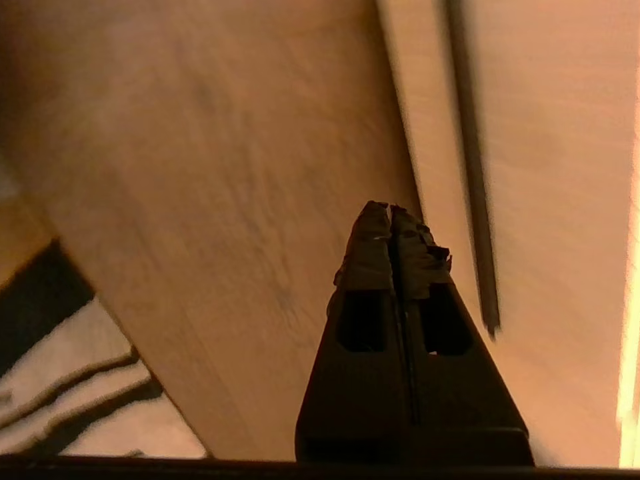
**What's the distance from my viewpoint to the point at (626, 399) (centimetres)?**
35.1 centimetres.

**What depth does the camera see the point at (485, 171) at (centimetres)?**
38.8 centimetres.

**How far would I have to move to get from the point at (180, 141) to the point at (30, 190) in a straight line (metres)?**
0.181 metres.

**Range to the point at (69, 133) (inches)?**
20.5 inches.

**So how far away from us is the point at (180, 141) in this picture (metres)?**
0.561 metres.

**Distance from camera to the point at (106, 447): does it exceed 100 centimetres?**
No.

